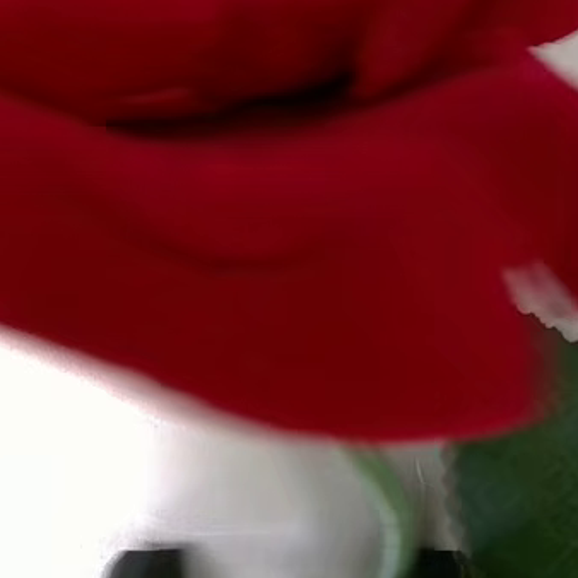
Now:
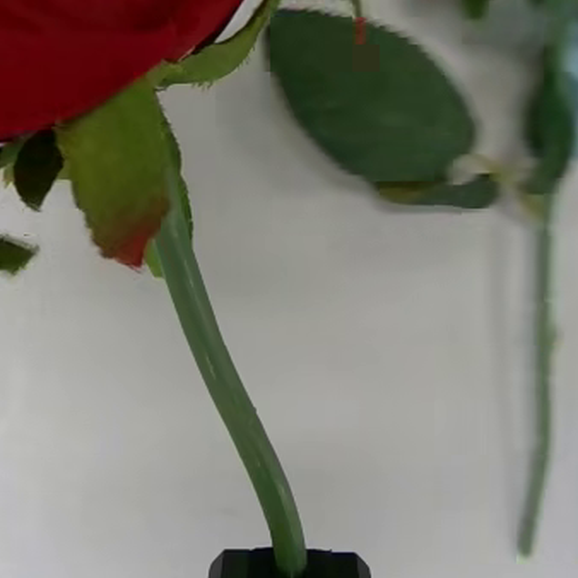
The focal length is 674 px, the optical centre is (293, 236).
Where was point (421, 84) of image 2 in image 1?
out of view
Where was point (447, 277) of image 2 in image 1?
out of view
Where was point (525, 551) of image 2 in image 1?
out of view
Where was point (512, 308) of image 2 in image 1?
out of view
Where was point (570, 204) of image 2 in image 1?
out of view
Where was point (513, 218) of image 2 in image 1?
out of view
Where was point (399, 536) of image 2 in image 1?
out of view
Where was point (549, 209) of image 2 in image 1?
out of view
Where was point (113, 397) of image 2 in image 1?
out of view
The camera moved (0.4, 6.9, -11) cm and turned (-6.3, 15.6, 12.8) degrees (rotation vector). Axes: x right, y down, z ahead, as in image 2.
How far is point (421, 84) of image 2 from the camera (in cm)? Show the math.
Match in image 1: out of view, so can't triangulate
Estimated depth ≈ 19.0 cm
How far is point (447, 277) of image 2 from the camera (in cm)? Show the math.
Match in image 1: out of view, so can't triangulate
Estimated depth ≈ 25.1 cm
